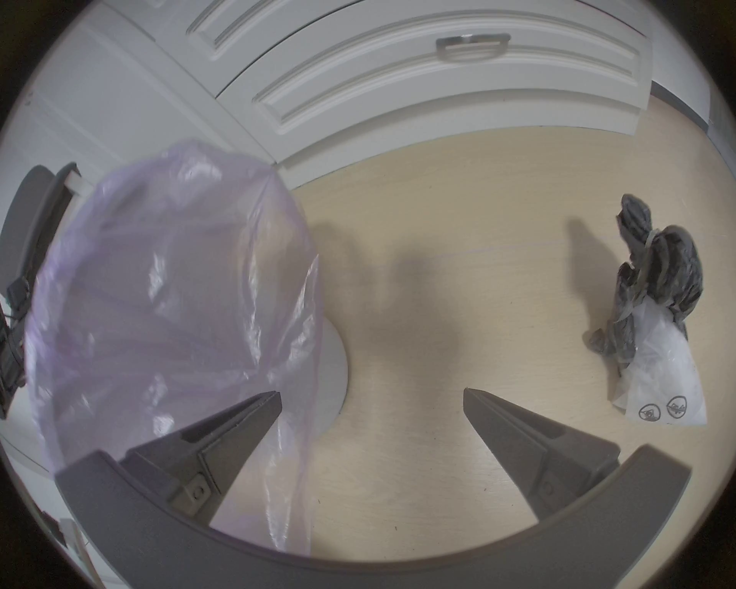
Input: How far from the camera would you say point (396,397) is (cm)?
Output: about 19.5 cm
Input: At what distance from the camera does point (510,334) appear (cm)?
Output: about 17.0 cm
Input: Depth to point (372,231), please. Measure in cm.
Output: about 28.5 cm
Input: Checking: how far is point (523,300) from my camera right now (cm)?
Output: about 17.4 cm
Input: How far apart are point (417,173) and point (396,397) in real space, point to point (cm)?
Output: about 32.7 cm
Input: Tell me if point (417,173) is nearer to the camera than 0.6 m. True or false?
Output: true
